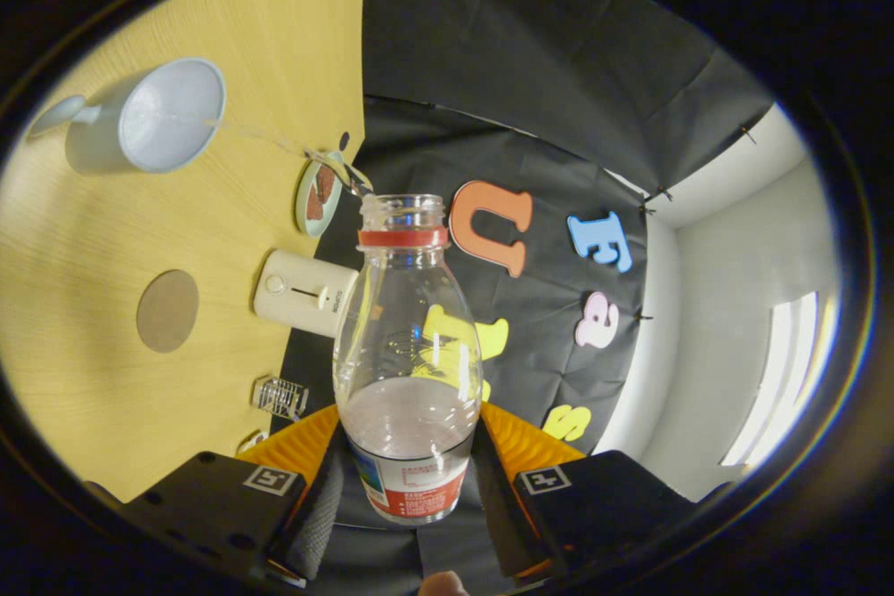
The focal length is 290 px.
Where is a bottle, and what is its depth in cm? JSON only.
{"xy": [406, 345], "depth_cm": 9.3}
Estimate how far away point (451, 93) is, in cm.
82.8
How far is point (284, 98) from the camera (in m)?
0.290
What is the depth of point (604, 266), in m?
1.019
